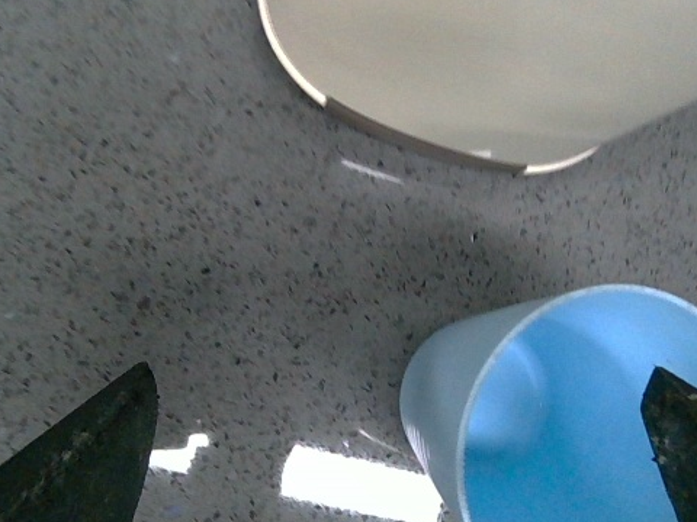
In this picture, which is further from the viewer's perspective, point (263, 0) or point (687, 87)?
point (263, 0)

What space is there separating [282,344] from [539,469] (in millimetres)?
95

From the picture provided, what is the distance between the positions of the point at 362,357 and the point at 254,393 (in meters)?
0.039

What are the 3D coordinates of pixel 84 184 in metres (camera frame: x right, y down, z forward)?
(-0.086, -0.025, 0.189)

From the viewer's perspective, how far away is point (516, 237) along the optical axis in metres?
0.218

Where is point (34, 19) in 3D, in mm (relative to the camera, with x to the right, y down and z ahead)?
(-104, -80, 191)

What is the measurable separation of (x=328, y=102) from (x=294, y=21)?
28 millimetres

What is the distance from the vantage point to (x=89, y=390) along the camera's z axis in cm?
18.2

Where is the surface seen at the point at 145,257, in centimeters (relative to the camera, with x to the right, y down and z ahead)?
(-6.7, -0.1, 19.0)

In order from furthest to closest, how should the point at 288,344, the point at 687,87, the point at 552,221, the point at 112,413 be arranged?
1. the point at 552,221
2. the point at 288,344
3. the point at 687,87
4. the point at 112,413

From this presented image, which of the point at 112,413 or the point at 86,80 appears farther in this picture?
the point at 86,80

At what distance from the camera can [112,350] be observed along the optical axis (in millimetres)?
185

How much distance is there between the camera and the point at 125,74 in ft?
0.640

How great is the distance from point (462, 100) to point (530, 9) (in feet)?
0.142

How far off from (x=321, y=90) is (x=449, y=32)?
0.196 feet

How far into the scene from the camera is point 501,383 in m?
0.206

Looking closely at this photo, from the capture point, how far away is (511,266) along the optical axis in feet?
0.711

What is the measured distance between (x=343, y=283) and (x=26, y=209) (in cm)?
10.6

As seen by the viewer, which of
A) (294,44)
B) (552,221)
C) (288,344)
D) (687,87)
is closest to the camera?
(687,87)

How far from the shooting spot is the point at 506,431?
0.669 ft

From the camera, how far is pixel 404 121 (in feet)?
0.591

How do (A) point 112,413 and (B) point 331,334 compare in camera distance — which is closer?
(A) point 112,413

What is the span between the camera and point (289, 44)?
0.177 metres
